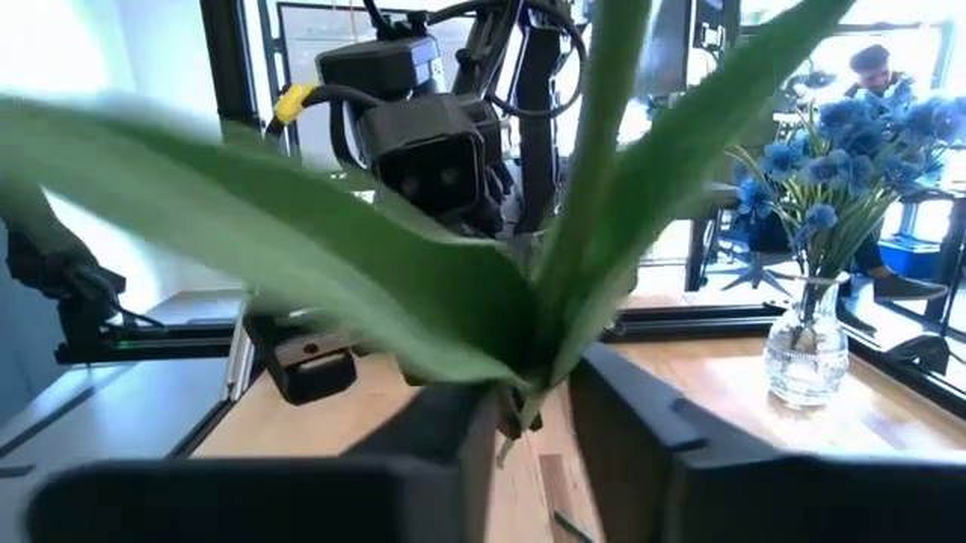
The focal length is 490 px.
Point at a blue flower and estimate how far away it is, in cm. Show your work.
Pixel: (782, 160)
Edge pixels: (778, 180), (786, 143)
Apparent span = sqrt((786 - 778)**2 + (180 - 143)**2) = 38 px
Physical span ~ 3.4 cm
Distance = focal length * physical span / apparent span = 490 * 3.4 / 38 = 43.8 cm
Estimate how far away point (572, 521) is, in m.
0.360
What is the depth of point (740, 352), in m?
0.619
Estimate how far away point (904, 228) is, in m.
3.114
